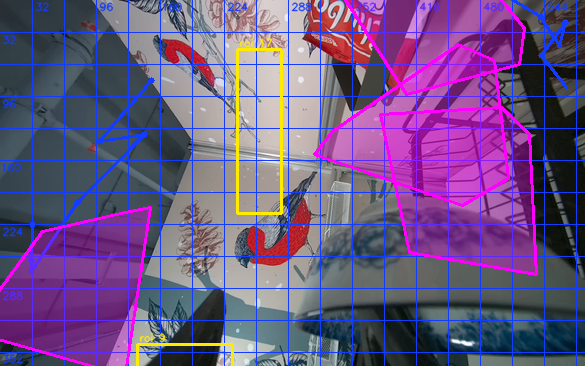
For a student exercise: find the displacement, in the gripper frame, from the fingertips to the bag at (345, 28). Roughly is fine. Right: 8 centimeters, up: 13 centimeters, forward: 28 centimeters.
